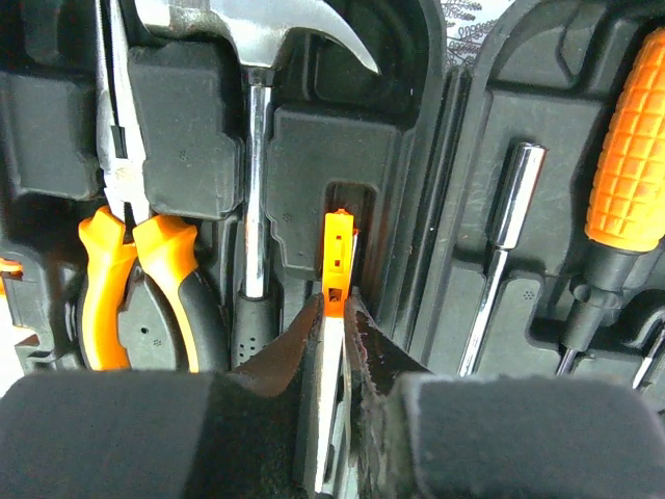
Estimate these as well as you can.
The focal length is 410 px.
After mirroring the image left-to-right, is the orange handle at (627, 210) on the right or left side?
[A] right
[B] left
[B]

Is the orange handle more or less of a hazard to an arm working on the right side of the view than to one on the left?
[A] less
[B] more
[B]

